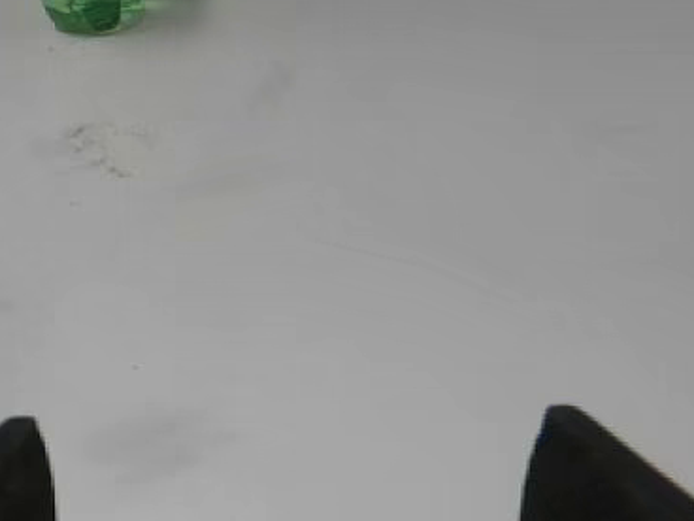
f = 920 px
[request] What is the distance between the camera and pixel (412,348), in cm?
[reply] I'd say 39.4 cm.
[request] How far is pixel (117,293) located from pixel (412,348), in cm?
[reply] My estimate is 13.6 cm.
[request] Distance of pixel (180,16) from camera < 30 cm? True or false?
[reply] False.
